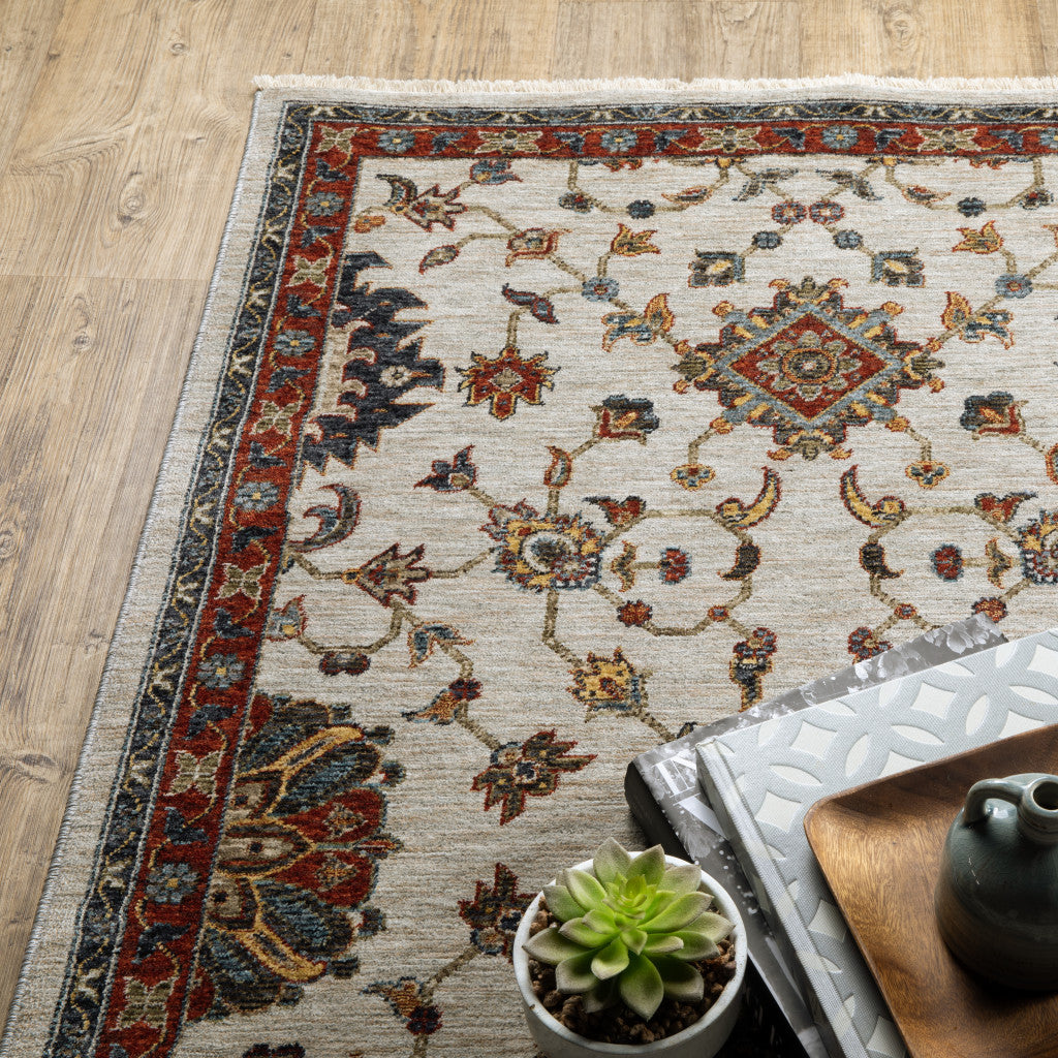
depth at the green succulent plant (centimetres) = 97
true distance the green succulent plant @ <628, 931> to the spot at <0, 688> (centimetres) = 58
the spot at <0, 688> depth estimate (centimetres) = 132
